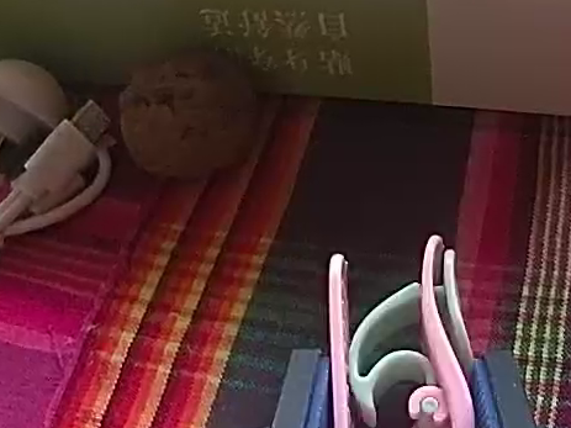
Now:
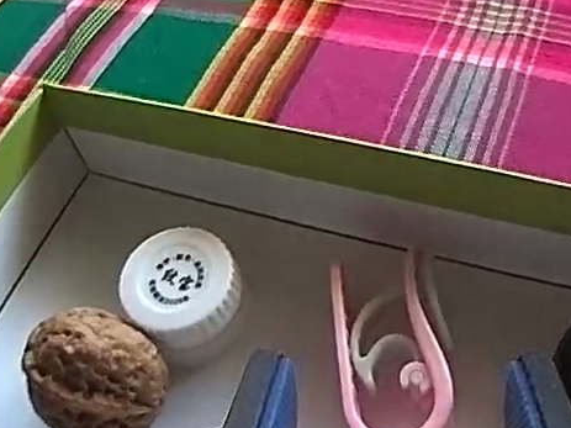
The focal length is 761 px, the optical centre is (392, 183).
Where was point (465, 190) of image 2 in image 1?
out of view
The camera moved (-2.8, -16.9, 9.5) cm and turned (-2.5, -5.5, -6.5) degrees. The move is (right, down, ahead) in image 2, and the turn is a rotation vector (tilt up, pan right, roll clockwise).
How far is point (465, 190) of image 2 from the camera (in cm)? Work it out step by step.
Same point in image 1: out of view, so can't triangulate
Depth by eye ≈ 15.5 cm
